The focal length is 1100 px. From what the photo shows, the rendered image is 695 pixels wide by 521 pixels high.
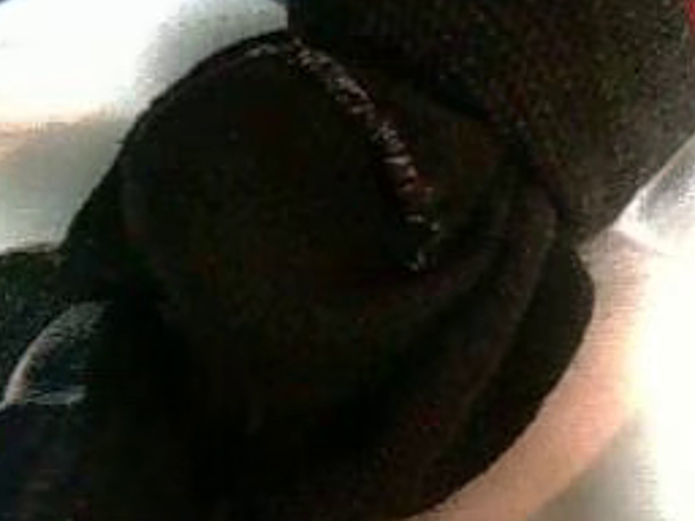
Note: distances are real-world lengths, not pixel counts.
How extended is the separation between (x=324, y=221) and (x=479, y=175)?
0.012m

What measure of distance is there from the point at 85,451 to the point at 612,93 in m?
0.048

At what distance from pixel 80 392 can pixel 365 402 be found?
0.83 inches

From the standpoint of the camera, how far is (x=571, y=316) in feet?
0.304

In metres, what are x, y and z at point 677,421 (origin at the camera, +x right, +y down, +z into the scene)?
(0.031, 0.015, 0.102)

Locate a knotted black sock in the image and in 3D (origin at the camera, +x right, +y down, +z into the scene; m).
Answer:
[386,188], at (0.003, -0.005, 0.079)

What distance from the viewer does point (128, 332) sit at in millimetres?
78

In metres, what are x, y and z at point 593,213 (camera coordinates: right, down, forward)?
(0.020, -0.004, 0.088)

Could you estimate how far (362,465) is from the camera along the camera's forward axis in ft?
0.276

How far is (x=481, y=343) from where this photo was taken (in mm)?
83

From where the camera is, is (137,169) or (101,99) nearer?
(137,169)

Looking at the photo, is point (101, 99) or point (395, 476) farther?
point (101, 99)

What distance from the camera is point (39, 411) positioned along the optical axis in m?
0.073

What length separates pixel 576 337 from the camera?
0.094m

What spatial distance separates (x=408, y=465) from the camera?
3.33 inches

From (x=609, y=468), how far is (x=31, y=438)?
55 millimetres

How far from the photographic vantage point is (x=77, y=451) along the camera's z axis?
0.069m
